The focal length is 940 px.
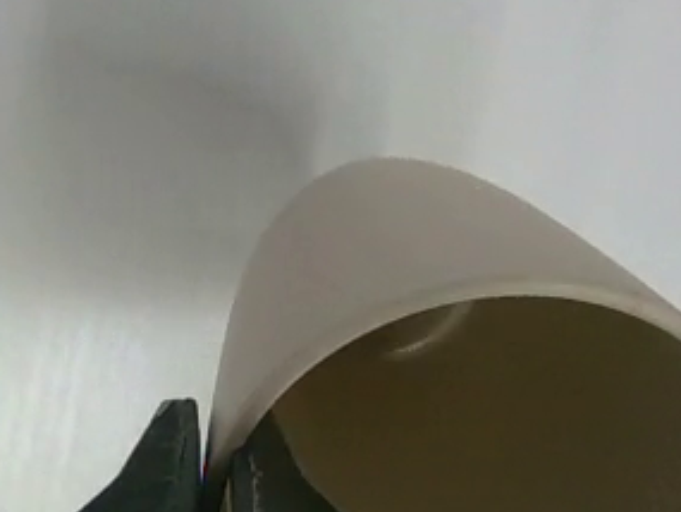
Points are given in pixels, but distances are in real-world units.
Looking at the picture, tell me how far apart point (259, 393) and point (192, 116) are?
0.122m

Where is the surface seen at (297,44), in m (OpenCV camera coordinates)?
(-0.011, -0.052, 0.233)

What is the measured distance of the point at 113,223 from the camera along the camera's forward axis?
0.216m

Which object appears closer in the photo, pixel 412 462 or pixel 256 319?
pixel 256 319

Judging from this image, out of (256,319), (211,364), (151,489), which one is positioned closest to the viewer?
(151,489)

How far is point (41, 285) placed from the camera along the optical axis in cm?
20.9

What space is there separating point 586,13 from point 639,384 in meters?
0.162

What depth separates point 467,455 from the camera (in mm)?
183

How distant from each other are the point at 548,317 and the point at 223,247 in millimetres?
88

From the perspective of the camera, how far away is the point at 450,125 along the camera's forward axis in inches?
10.56

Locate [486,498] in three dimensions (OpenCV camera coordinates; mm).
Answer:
(26, 44, 172)

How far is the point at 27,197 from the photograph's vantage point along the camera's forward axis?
0.202 m

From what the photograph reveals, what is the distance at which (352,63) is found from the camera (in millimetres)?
244

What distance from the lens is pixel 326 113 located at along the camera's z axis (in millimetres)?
243

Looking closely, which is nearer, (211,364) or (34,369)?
(34,369)

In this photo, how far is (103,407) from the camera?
8.91 inches

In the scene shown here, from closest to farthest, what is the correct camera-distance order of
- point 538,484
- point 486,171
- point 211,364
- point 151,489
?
point 151,489 → point 538,484 → point 211,364 → point 486,171

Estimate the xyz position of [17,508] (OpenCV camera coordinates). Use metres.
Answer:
(-0.079, 0.062, 0.219)

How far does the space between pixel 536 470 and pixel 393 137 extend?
0.373 ft

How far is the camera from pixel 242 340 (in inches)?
5.42

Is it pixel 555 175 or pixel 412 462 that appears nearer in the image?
pixel 412 462

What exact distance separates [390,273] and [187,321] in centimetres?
12.0
